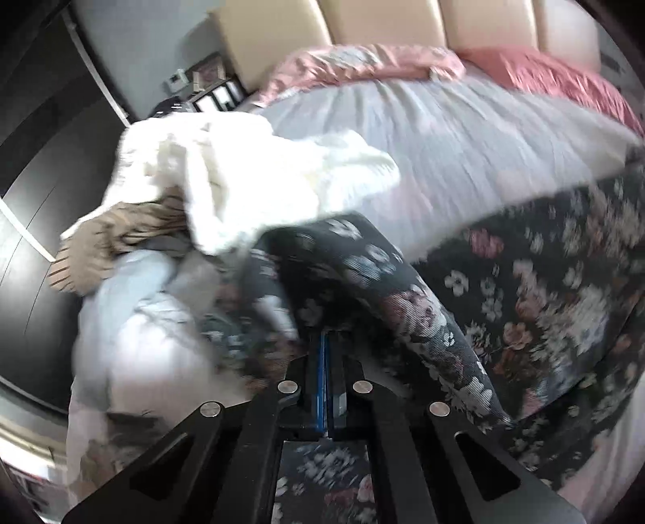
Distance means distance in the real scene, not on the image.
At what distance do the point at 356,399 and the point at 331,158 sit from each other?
0.790 ft

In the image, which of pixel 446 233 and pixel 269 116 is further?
pixel 269 116

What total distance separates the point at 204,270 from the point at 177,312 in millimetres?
57

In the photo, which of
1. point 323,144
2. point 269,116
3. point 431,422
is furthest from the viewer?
point 269,116

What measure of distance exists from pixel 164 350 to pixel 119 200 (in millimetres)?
193

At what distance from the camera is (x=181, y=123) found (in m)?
0.224

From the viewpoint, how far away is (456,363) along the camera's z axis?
97mm

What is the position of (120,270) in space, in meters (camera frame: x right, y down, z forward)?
(-0.190, -0.006, 0.177)

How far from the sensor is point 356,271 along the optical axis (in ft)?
0.388

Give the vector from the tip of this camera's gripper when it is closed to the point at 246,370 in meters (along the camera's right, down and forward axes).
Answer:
(-0.047, 0.023, 0.010)

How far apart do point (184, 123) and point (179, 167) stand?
3.84 inches

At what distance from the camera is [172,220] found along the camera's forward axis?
21.1 centimetres

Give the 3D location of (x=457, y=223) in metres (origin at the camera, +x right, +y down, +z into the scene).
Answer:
(0.125, -0.050, 0.203)

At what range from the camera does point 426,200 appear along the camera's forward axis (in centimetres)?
22.8

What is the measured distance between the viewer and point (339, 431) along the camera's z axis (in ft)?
0.216

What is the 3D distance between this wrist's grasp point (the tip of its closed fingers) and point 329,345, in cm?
2.6

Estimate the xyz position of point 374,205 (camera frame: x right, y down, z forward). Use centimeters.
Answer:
(5.4, -7.3, 24.4)

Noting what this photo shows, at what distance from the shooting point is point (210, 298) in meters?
0.206

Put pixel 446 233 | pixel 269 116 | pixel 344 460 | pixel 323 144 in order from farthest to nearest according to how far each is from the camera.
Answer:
1. pixel 269 116
2. pixel 323 144
3. pixel 446 233
4. pixel 344 460

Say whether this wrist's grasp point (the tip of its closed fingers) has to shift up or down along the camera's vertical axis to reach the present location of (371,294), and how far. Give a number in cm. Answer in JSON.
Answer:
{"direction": "up", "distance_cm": 2.7}

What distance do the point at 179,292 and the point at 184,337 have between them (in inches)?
2.41

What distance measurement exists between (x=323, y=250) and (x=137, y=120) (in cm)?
154.2

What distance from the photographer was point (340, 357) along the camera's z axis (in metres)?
0.095

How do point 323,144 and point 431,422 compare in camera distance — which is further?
point 323,144

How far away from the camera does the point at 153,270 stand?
0.195m

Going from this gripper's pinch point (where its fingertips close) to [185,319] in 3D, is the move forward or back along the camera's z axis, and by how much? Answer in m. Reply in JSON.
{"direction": "forward", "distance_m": 0.040}

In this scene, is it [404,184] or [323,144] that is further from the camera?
[323,144]
